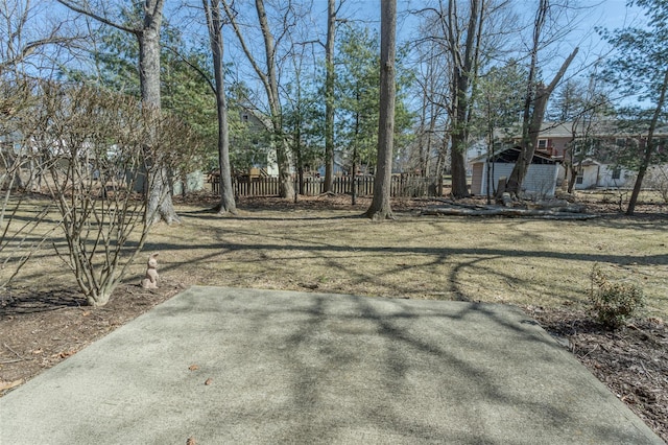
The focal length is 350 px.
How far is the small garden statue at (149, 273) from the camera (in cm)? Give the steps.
Edge pixels: (152, 253), (149, 289)
Actual size ~ 38.9 cm
Apparent size = sqrt((152 - 149)**2 + (289 - 253)**2) = 36 px
Distance = focal length * actual size / apparent size = 350 * 38.9 / 36 = 378.2 cm
